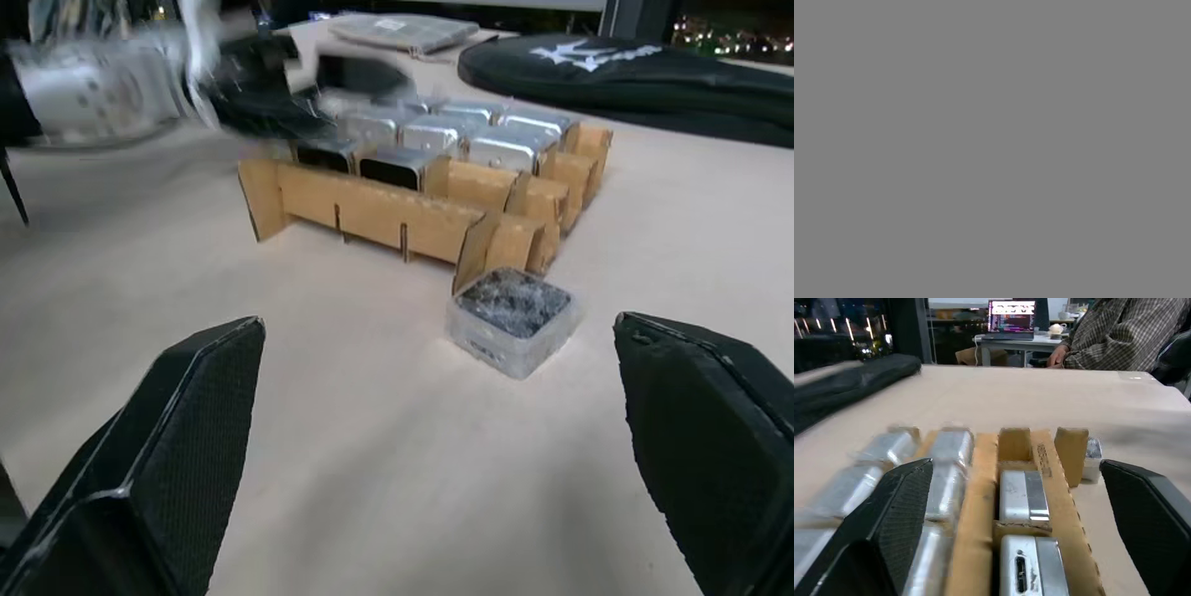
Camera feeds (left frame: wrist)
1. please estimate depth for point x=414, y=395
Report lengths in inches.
7.8 inches
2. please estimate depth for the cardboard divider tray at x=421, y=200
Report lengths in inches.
10.1 inches
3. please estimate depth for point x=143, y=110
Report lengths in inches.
13.3 inches
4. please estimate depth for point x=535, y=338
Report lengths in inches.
7.8 inches
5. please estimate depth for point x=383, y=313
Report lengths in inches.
9.5 inches
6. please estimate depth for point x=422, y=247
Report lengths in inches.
10.5 inches
